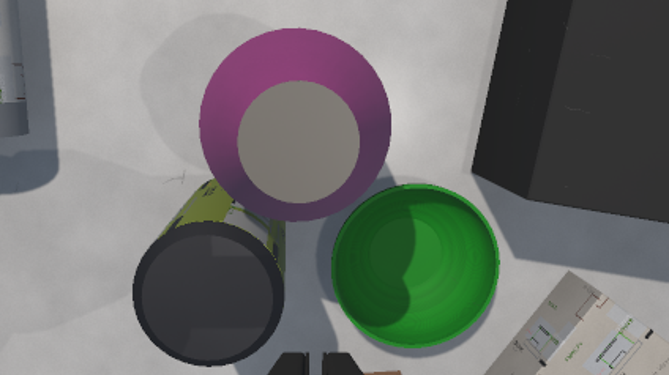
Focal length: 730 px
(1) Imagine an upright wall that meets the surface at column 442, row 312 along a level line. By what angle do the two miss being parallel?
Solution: 35°
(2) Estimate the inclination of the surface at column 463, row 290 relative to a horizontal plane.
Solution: 53°
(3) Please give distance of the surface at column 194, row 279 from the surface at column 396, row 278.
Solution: 0.162 m
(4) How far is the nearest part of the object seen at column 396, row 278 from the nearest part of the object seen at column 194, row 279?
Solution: 0.023 m
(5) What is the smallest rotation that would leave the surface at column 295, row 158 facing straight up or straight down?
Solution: 0°
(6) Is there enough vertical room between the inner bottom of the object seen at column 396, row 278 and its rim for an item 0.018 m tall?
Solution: yes
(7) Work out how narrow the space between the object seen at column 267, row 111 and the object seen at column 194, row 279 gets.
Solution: 0.008 m
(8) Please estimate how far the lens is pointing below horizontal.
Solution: 81°
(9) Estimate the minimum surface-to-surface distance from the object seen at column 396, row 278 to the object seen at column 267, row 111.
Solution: 0.023 m
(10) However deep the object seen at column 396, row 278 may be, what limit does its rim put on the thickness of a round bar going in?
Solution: 0.079 m
